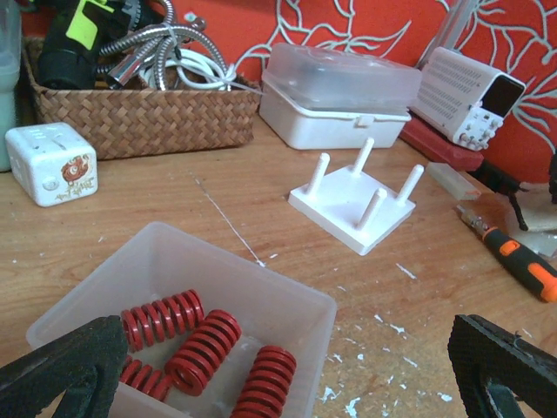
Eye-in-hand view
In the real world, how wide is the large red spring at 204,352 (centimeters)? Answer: 2.8
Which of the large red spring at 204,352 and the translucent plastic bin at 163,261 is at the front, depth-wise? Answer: large red spring
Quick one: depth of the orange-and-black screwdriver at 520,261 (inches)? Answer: 17.0
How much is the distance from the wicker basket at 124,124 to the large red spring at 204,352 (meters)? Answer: 0.281
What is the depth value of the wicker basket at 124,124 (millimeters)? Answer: 380
